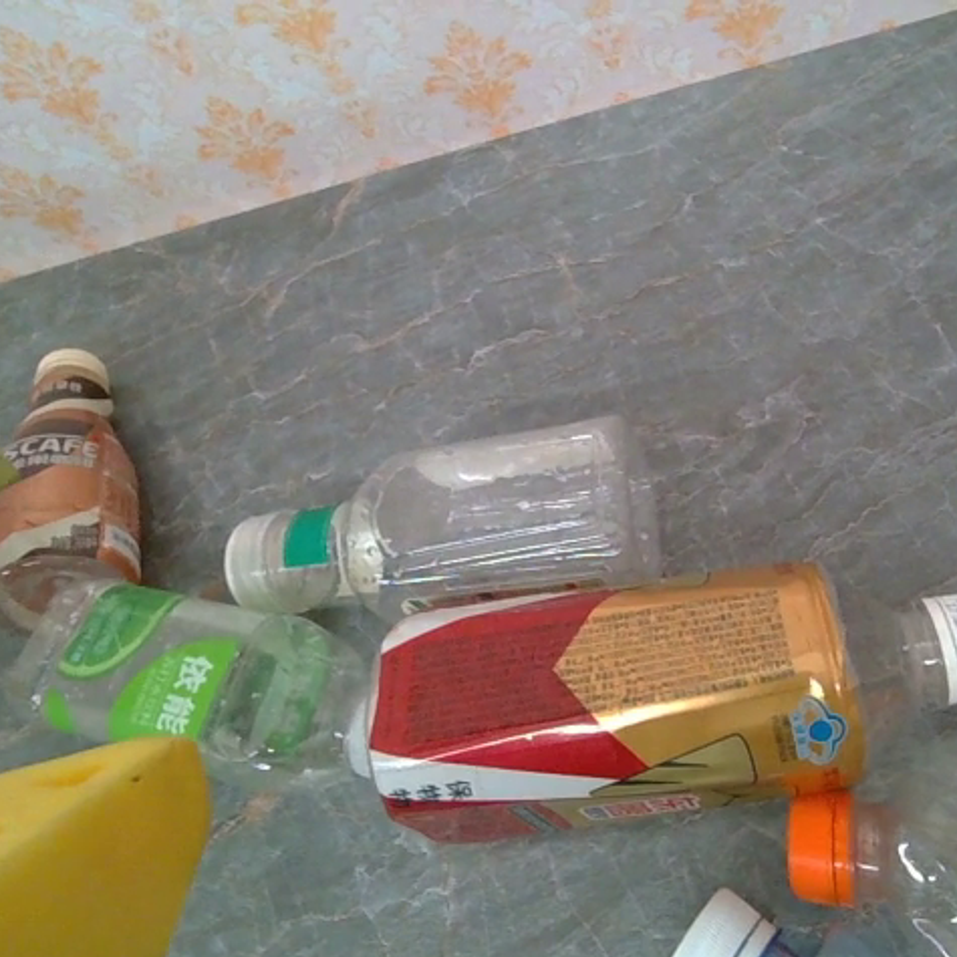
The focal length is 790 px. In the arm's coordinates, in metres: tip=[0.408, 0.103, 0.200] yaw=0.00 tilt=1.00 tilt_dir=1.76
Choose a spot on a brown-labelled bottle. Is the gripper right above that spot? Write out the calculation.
Brown-labelled bottle: at (61, 524)
Spot straight below the gripper: (763, 864)
Error right in the image ≈ -0.264 m
Error up in the image ≈ 0.125 m
Image right, in the arm's axes = (cos(yaw), sin(yaw)) = (cos(0.00), sin(0.00)) = (1.000, 0.000)
Image up, in the arm's axes = (-sin(yaw), cos(yaw)) = (0.000, 1.000)
Move = error right × image right + error up × image up = -0.264 × (1.000, 0.000) + 0.125 × (0.000, 1.000) = (-0.264, 0.125) m
New position = tip + move = (0.408, 0.103) + (-0.264, 0.125) = (0.144, 0.228) m
Length of the move = √((-0.264)² + 0.125²) = 0.292 m
Lined up (within 0.02 m)? 0.292 ≥ 0.02, so no
